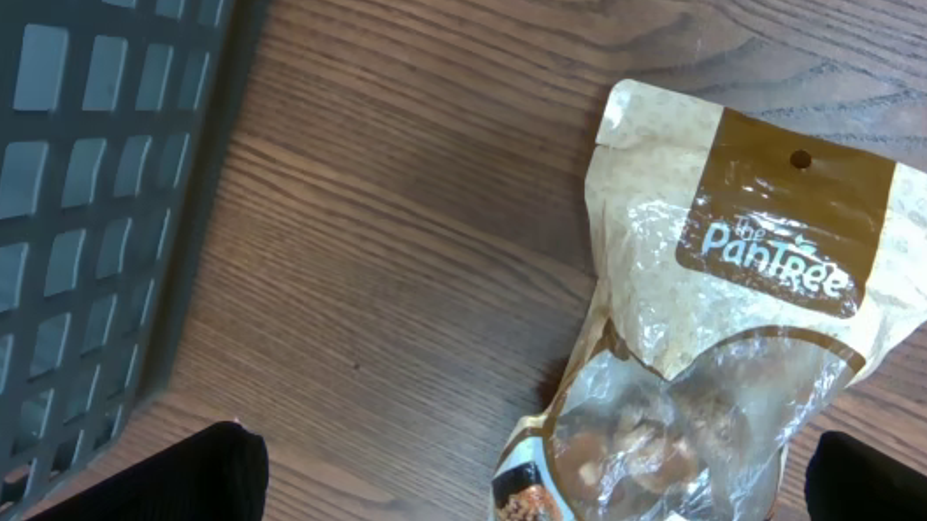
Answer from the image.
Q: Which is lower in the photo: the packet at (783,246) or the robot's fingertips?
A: In the photo, the robot's fingertips appear lower than the packet at (783,246).
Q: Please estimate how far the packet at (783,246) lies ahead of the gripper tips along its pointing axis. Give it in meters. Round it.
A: 0.12 m along the approach axis.
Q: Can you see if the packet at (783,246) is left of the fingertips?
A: No
